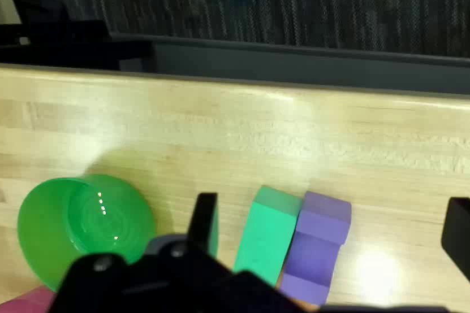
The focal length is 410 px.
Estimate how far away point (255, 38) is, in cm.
128.1
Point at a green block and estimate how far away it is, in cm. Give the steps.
Pixel: (275, 205)
Endpoints: (245, 227), (289, 242)
Size in the image = sqrt((289 - 245)^2 + (242 - 227)^2) = 46 px
True size: about 3.5 cm
Depth = focal length * true size / size in the image = 410 * 3.5 / 46 = 31.2 cm
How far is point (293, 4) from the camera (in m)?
1.225
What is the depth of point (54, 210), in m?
0.383
